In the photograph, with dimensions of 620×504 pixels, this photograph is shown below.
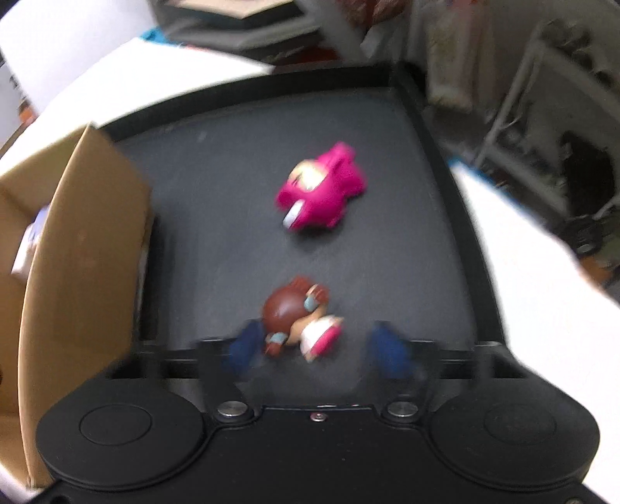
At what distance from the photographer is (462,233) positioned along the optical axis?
0.163m

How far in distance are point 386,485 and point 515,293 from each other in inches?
6.53

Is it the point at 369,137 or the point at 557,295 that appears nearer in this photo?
the point at 557,295

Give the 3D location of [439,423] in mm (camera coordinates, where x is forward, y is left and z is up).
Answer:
(49, -25, -35)

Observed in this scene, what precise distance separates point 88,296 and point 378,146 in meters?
0.219

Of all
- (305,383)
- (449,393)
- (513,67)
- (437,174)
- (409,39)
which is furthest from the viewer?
(409,39)

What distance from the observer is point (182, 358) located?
0.079 metres

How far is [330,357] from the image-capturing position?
15.3cm

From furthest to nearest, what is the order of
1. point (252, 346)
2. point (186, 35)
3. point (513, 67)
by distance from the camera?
point (186, 35) → point (513, 67) → point (252, 346)

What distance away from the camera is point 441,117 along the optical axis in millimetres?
672

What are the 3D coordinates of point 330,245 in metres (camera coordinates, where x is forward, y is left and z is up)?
(0.180, -0.007, 0.006)

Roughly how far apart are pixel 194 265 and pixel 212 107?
0.158m

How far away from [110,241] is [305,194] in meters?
0.115

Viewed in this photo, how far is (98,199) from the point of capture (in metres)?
0.121

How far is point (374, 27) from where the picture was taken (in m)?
0.433

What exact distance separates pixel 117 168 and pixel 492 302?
0.755ft

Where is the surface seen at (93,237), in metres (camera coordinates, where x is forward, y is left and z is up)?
(0.116, 0.118, 0.009)

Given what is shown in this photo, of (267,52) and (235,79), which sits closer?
(235,79)

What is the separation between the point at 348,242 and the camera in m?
0.180

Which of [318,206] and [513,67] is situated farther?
[513,67]

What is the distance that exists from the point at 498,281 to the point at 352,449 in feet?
0.518

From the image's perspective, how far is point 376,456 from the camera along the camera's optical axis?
4.3 cm

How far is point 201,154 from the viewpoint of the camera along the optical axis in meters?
0.220
